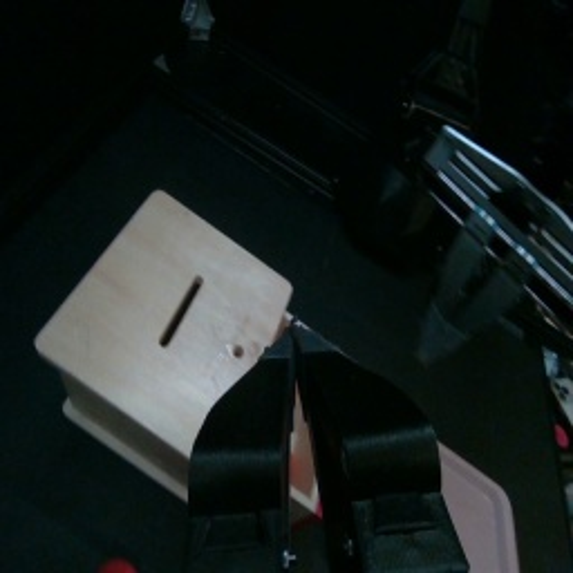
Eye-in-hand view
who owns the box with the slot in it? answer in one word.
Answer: unknown
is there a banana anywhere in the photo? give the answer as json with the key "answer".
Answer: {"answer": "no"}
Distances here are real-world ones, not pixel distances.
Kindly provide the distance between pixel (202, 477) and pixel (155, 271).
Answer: 22.9 centimetres.
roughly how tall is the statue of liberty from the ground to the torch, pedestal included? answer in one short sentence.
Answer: it's about 93 metres tall.
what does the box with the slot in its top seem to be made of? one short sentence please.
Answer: it seems to be made of light-coloured wood.
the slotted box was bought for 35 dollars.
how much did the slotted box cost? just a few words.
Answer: 35 dollars
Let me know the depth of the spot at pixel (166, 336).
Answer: 26.3 centimetres.
